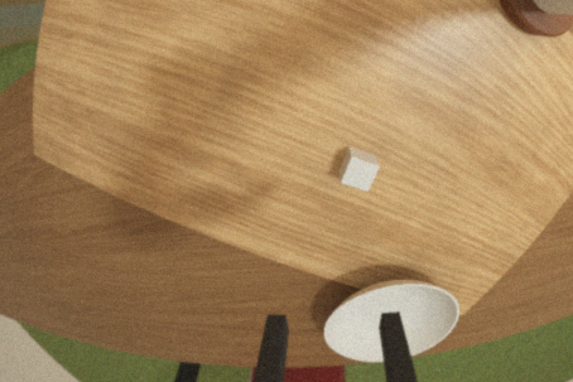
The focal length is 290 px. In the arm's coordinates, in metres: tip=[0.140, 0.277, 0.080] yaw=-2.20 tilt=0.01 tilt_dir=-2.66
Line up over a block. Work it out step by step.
Block: at (359, 169)
Where the gripper would land: (328, 160)
Gap right in the picture ≈ 0.025 m
Gap up in the picture ≈ 0.002 m
Picture right, in the arm's axes = (cos(yaw), sin(yaw)) = (cos(-2.20), sin(-2.20)) = (-0.589, -0.808)
Picture up, in the arm's axes = (-sin(yaw), cos(yaw)) = (0.808, -0.589)
Move = gap right × picture right + gap up × picture up = 0.025 × (-0.589, -0.808) + 0.002 × (0.808, -0.589) = (-0.013, -0.021) m
New position = tip + move = (0.140, 0.277) + (-0.013, -0.021) = (0.127, 0.256) m
Distance to move = √((-0.013)² + (-0.021)²) = 0.025 m
Already lined up (within 0.02 m)? 0.025 ≥ 0.02, so no
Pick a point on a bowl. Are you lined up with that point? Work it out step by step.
Bowl: at (414, 305)
Where the gripper would land: (328, 160)
Gap right in the picture ≈ 0.109 m
Gap up in the picture ≈ -0.204 m
Picture right, in the arm's axes = (cos(yaw), sin(yaw)) = (cos(-2.20), sin(-2.20)) = (-0.589, -0.808)
Picture up, in the arm's axes = (-sin(yaw), cos(yaw)) = (0.808, -0.589)
Move = gap right × picture right + gap up × picture up = 0.109 × (-0.589, -0.808) + (-0.204) × (0.808, -0.589) = (-0.229, 0.032) m
New position = tip + move = (0.140, 0.277) + (-0.229, 0.032) = (-0.089, 0.309) m
Distance to move = √((-0.229)² + 0.032²) = 0.231 m
Lined up (within 0.02 m)? 0.231 ≥ 0.02, so no
